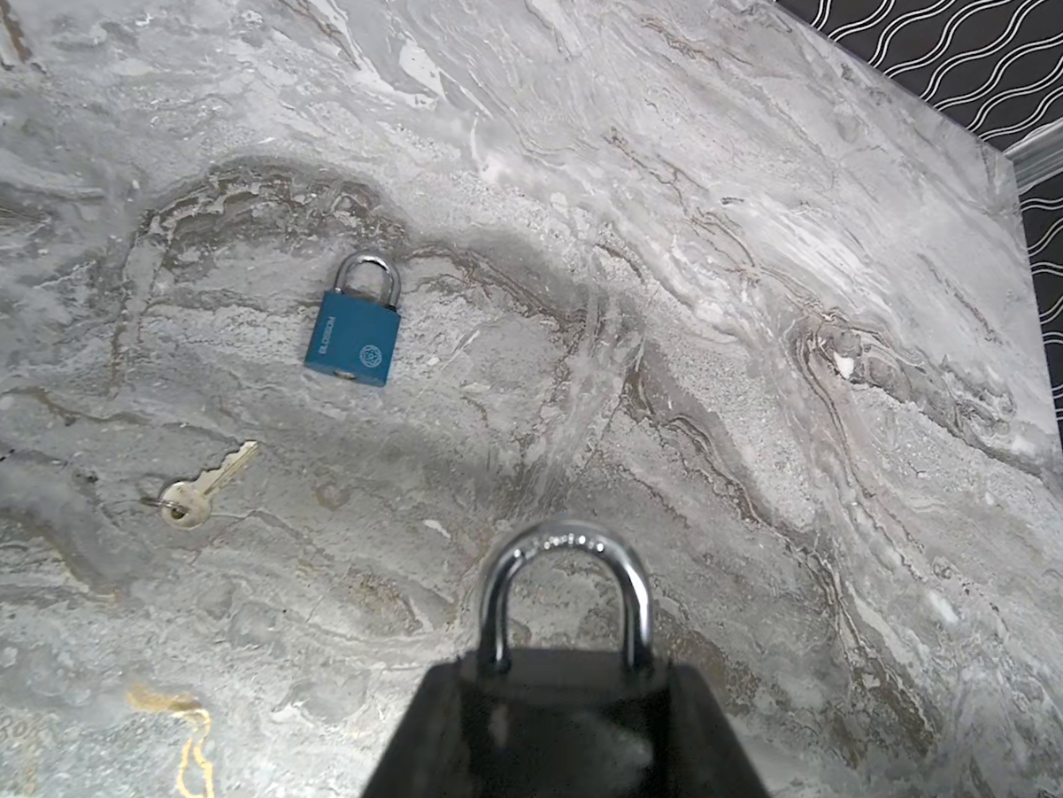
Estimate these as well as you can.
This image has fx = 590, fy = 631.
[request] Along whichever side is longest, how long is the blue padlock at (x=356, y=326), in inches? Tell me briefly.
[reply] Estimated 2.5 in.
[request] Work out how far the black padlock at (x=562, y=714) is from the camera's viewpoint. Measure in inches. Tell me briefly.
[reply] Estimated at 3.0 in.
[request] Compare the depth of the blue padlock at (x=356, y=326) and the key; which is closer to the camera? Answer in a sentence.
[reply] The key is closer to the camera.
